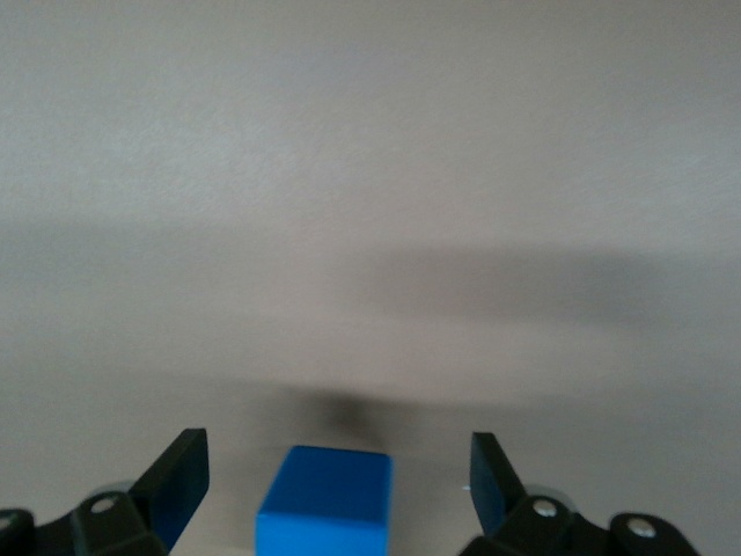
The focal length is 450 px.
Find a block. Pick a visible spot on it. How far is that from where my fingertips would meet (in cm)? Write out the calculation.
Where the fingertips would meet: at (343, 443), depth ≈ 16.4 cm
Block: at (327, 499), depth ≈ 17.2 cm
Ahead = object depth - fingertip depth = 17.2 - 16.4 = 0.8 cm
Right of the fingertips ≈ -0.7 cm
Down from the fingertips ≈ 2.5 cm
Straight-line distance = √(ahead² + right² + down²) = √(0.8² + (-0.7)² + 2.5²) = 2.7 cm
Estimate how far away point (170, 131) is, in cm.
19.1
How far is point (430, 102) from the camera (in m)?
0.182
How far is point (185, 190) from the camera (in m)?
0.194
